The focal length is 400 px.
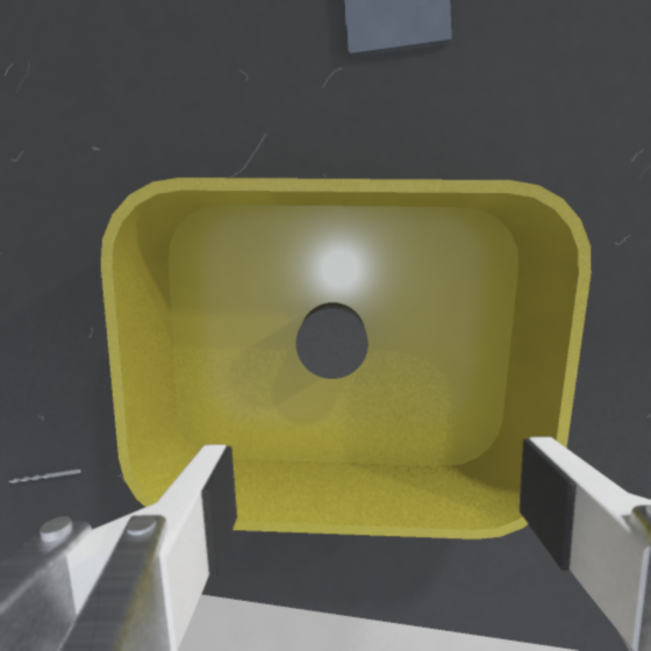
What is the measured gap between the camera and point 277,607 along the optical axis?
1370 mm

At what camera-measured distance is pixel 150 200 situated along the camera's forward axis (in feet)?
0.598

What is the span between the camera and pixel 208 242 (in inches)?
9.52

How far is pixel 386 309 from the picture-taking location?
246 millimetres

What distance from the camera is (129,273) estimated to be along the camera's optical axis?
0.201 meters

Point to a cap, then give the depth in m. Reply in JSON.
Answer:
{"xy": [331, 341], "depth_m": 0.223}

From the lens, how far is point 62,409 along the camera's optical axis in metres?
0.270

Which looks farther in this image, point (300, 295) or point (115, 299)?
point (300, 295)

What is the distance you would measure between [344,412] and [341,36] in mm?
220

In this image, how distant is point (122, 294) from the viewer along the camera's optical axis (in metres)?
0.195

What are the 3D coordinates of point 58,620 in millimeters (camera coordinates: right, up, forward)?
(-43, -48, 65)

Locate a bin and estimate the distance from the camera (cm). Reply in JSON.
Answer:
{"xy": [423, 380], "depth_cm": 25.4}

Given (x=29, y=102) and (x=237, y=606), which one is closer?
(x=29, y=102)

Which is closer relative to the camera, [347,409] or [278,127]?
[278,127]

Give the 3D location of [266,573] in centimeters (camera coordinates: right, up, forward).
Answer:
(-4.2, -18.0, 28.9)

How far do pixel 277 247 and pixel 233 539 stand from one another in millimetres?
208

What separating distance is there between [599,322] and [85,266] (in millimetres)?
321

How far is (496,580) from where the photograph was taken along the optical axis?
0.927 feet

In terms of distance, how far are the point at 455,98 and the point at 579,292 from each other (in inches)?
5.06
